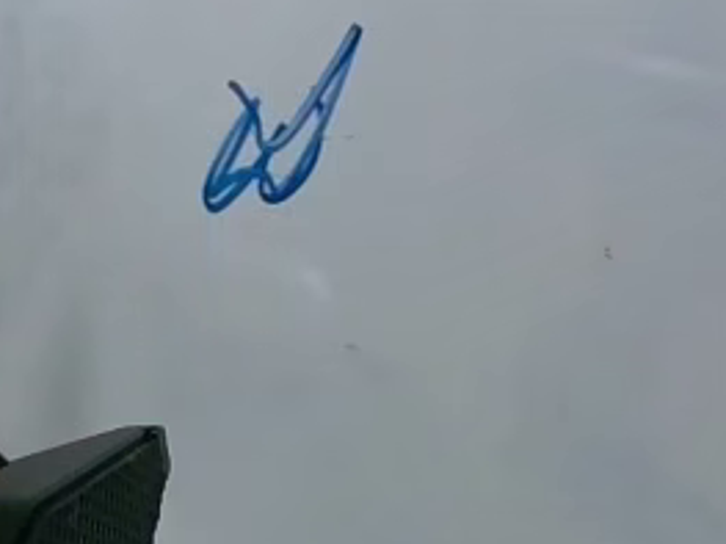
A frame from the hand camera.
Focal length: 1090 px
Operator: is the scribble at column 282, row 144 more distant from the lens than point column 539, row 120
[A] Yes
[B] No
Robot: A
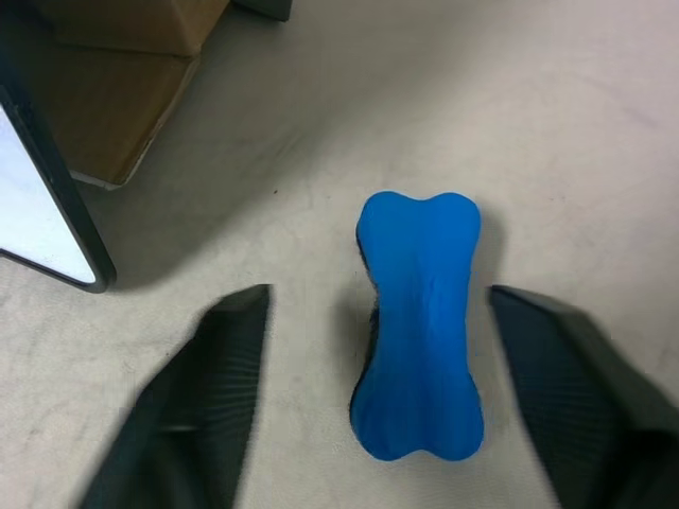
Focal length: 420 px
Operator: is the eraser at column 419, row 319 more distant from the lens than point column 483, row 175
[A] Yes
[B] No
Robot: B
